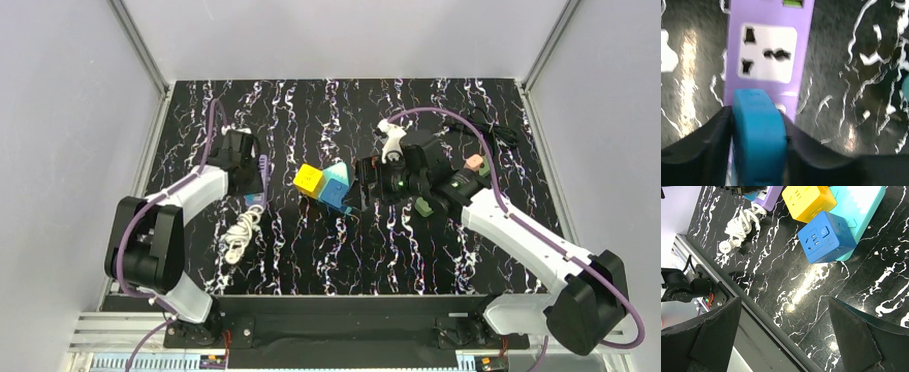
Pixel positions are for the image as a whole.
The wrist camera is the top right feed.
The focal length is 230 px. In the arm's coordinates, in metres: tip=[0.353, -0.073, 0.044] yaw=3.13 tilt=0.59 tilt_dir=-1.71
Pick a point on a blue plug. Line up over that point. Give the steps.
Blue plug: pixel (757, 160)
Going straight down, the gripper lands at: (752, 115)
Offset right in the image ≈ -0.001 m
Offset up in the image ≈ 0.002 m
Image right, in the arm's axes = (cos(yaw), sin(yaw)) = (cos(3.13), sin(3.13)) = (-1.000, 0.012)
Image up, in the arm's axes = (-sin(yaw), cos(yaw)) = (-0.012, -1.000)
Move = offset right × image right + offset up × image up = -0.001 × (-1.000, 0.012) + 0.002 × (-0.012, -1.000) = (0.001, -0.002) m
Goal = tip + move = (0.353, -0.073) + (0.001, -0.002) = (0.354, -0.075) m
Distance to move = √(0.001² + (-0.002)²) = 0.002 m
Already lined up (within 0.02 m)? 0.002 < 0.02, so yes
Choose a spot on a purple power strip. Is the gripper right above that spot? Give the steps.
Purple power strip: pixel (770, 30)
Going straight down, the gripper lands at: (752, 115)
Offset right in the image ≈ 0.009 m
Offset up in the image ≈ 0.054 m
Image right, in the arm's axes = (cos(yaw), sin(yaw)) = (cos(3.13), sin(3.13)) = (-1.000, 0.012)
Image up, in the arm's axes = (-sin(yaw), cos(yaw)) = (-0.012, -1.000)
Move = offset right × image right + offset up × image up = 0.009 × (-1.000, 0.012) + 0.054 × (-0.012, -1.000) = (-0.010, -0.054) m
Goal = tip + move = (0.353, -0.073) + (-0.010, -0.054) = (0.343, -0.127) m
Distance to move = √((-0.010)² + (-0.054)²) = 0.055 m
Lined up (within 0.02 m)? 0.055 ≥ 0.02, so no
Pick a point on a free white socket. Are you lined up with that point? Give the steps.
Free white socket: pixel (768, 54)
Going straight down, the gripper lands at: (752, 115)
Offset right in the image ≈ 0.010 m
Offset up in the image ≈ 0.040 m
Image right, in the arm's axes = (cos(yaw), sin(yaw)) = (cos(3.13), sin(3.13)) = (-1.000, 0.012)
Image up, in the arm's axes = (-sin(yaw), cos(yaw)) = (-0.012, -1.000)
Move = offset right × image right + offset up × image up = 0.010 × (-1.000, 0.012) + 0.040 × (-0.012, -1.000) = (-0.010, -0.040) m
Goal = tip + move = (0.353, -0.073) + (-0.010, -0.040) = (0.343, -0.113) m
Distance to move = √((-0.010)² + (-0.040)²) = 0.041 m
Lined up (within 0.02 m)? 0.041 ≥ 0.02, so no
